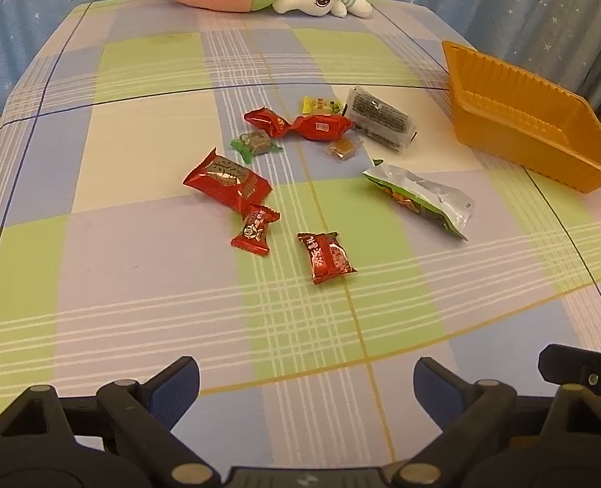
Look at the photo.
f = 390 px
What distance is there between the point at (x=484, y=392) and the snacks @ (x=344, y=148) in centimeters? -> 32.8 centimetres.
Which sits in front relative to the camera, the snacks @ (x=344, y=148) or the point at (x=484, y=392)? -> The point at (x=484, y=392).
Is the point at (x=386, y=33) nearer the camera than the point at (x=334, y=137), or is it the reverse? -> The point at (x=334, y=137).
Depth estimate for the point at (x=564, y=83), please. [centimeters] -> 111.3 centimetres.
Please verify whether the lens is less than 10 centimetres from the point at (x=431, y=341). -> No.
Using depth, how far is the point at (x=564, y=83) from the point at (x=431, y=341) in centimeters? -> 138.3 centimetres.
